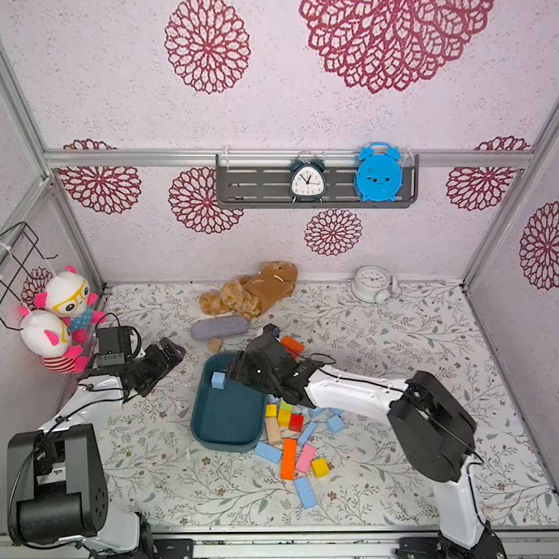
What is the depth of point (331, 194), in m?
0.959
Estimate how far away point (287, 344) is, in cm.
110.0
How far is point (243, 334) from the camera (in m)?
1.098
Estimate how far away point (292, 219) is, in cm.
111.3
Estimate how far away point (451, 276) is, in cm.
126.6
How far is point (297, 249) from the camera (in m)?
1.197
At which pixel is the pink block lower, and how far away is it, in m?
(309, 453), 0.888 m
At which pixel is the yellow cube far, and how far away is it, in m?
(321, 469), 0.856 m
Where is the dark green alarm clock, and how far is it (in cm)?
(307, 178), 91.8 cm
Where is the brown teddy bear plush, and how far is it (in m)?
(251, 295), 1.078 m
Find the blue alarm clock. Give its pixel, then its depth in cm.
(379, 175), 91.6 cm
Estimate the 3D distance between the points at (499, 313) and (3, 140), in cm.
133.5
